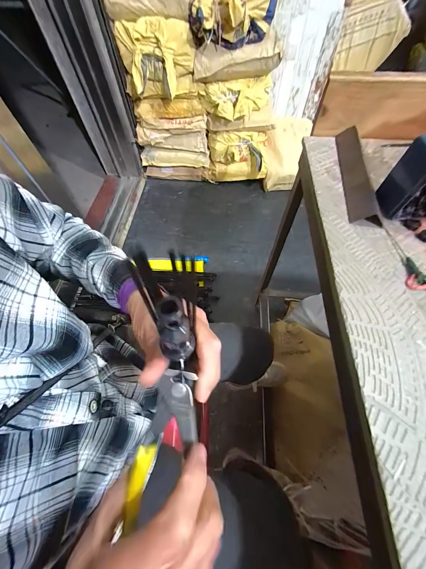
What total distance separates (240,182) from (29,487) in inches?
71.43

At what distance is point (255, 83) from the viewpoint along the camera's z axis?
1266 mm

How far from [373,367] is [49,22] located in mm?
1911

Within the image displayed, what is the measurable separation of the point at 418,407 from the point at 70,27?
74.40 inches

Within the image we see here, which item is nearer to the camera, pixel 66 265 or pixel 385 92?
pixel 66 265

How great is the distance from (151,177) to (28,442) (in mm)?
1814

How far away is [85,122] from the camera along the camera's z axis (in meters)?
1.496

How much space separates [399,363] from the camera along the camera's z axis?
0.243m

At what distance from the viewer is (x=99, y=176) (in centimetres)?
184.5

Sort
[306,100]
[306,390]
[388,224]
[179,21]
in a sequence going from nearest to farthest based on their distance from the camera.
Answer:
[388,224] → [306,390] → [179,21] → [306,100]

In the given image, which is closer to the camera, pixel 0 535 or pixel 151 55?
pixel 0 535

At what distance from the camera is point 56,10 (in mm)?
1066

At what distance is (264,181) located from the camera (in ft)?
5.384

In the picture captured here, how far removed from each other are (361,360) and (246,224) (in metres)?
1.351

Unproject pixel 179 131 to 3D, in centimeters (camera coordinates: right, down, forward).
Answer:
(-20.9, -95.7, 140.1)

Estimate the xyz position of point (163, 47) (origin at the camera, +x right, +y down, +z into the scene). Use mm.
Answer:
(-240, -1148, 1081)

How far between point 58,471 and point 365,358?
32.5 cm

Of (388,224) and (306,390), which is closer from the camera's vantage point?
(388,224)

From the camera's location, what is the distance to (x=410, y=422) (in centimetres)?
21.5

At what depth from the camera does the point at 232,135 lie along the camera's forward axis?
1441 millimetres

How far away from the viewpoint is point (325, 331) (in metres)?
0.908

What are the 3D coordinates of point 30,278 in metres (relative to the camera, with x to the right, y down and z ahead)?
(-0.160, -0.005, 0.195)

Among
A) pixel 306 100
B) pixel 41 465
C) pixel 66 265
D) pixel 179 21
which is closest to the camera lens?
pixel 41 465
